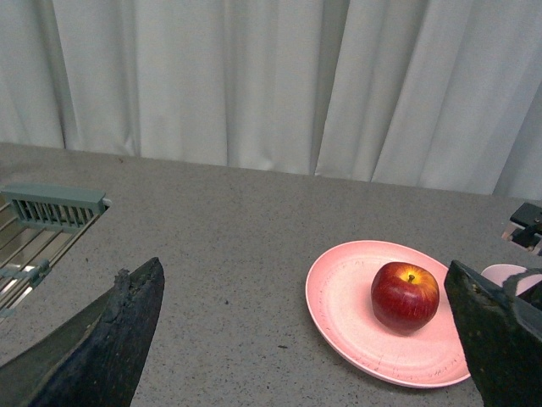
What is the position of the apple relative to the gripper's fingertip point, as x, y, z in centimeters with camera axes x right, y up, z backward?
(14.2, -8.0, -27.9)
